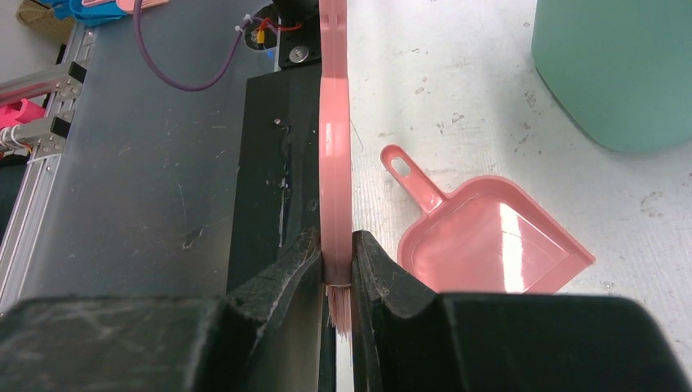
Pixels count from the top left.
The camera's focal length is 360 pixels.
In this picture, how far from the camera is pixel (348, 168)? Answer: Close to 110 mm.
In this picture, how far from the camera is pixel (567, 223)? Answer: Close to 332 mm.
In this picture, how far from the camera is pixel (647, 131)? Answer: Close to 289 mm.
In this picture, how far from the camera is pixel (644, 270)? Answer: Close to 300 mm.
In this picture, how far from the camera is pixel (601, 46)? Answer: Close to 258 mm.
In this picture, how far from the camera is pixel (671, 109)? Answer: Close to 257 mm.
